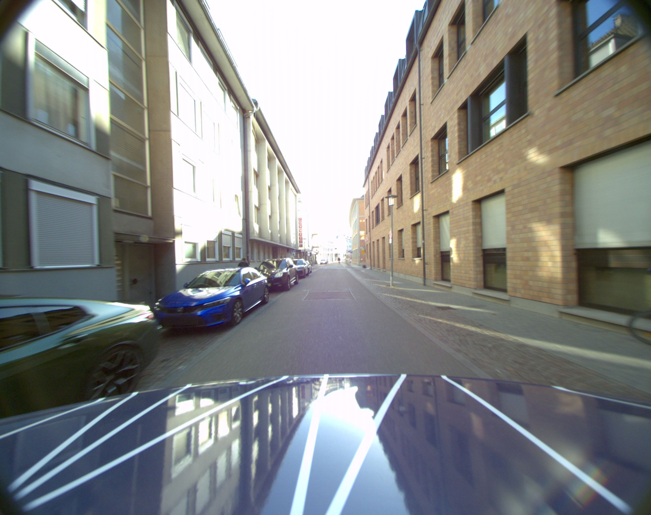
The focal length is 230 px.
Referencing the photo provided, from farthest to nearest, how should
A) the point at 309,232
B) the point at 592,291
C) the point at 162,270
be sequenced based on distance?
the point at 309,232
the point at 162,270
the point at 592,291

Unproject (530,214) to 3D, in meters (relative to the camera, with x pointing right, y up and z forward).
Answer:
(5.21, 1.16, 5.84)

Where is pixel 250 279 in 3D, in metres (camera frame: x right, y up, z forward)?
(-2.40, -0.61, 7.18)

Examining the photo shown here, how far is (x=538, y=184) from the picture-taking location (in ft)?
18.4

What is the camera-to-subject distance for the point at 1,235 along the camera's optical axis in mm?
3839

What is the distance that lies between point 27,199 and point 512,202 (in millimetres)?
10885

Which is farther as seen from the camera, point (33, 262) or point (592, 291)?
point (592, 291)

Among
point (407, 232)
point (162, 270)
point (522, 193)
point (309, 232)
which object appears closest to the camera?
point (522, 193)

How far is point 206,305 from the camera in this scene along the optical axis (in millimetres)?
5447

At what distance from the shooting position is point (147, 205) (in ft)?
26.0

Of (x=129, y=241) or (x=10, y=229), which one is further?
(x=129, y=241)

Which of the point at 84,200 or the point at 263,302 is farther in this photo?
the point at 263,302

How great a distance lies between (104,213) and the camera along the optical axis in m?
5.61

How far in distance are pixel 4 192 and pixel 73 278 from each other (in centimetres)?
183

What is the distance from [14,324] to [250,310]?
4.92m

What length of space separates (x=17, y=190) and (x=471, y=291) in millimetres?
11750

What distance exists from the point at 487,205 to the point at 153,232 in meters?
11.6

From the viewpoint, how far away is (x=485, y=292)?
319 inches

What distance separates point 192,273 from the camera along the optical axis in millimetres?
9097

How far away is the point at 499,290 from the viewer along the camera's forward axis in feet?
24.8

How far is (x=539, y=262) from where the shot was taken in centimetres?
566

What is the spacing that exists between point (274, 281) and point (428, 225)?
26.6ft

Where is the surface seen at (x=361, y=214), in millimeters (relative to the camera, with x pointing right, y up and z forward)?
(7040, 9406, 47124)
